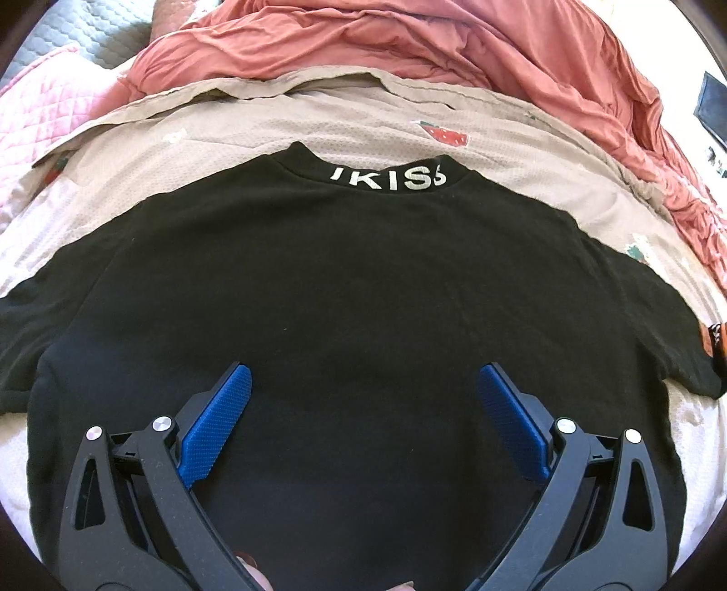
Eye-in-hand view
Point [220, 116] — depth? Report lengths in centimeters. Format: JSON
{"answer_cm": 27}

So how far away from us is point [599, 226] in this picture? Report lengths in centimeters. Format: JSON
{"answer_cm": 22}

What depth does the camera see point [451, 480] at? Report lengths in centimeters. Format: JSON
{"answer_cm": 9}

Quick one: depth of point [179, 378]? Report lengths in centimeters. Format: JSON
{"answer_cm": 10}

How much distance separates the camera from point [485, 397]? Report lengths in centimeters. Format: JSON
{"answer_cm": 10}

